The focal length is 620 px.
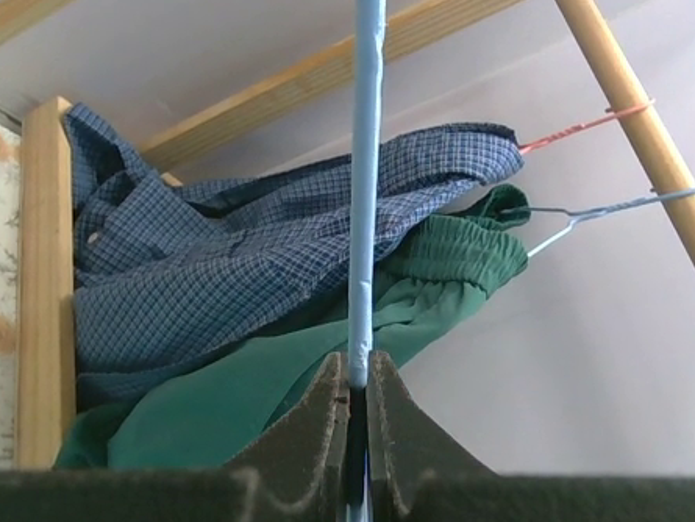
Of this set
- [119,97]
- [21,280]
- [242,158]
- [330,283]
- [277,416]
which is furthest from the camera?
[242,158]

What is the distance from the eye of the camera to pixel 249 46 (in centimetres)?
66.3

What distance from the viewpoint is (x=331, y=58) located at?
0.652m

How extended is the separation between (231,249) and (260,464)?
1.416ft

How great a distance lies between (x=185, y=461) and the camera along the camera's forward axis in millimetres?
397

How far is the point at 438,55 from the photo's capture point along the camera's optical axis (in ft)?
2.337

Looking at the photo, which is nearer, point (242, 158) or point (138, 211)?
point (138, 211)

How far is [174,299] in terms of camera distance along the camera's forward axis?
0.455 metres

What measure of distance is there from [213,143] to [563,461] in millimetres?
513

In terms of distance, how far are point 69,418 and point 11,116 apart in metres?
0.349

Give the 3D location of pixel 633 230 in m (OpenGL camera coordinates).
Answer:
(0.296, 0.031, -0.627)

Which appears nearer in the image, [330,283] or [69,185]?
[330,283]

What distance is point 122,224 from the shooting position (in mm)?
606

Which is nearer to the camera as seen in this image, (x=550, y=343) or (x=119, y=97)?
(x=550, y=343)

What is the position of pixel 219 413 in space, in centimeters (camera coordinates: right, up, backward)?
(-8.1, -9.6, -38.5)

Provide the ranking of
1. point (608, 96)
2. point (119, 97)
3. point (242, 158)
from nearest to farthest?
point (608, 96), point (119, 97), point (242, 158)

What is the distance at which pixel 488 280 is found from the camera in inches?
14.59

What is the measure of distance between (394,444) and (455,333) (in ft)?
1.947

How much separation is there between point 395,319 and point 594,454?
1.103 ft

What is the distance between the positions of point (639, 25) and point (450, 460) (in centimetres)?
76.6

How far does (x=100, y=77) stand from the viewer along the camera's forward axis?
657mm

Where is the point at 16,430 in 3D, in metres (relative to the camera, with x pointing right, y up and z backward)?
(-0.275, -0.141, -0.509)

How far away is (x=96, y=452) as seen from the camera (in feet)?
1.553
